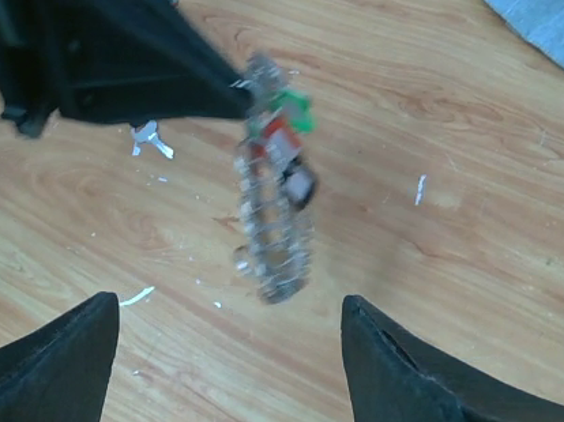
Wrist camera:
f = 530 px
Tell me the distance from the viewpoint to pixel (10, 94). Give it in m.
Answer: ~0.213 metres
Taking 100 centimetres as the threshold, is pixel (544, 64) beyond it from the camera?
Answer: nope
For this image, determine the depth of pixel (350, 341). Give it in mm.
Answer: ~135 millimetres
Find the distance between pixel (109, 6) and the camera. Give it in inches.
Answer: ~7.9 inches
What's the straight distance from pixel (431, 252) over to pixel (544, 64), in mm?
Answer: ~186 millimetres
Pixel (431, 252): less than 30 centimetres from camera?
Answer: nope
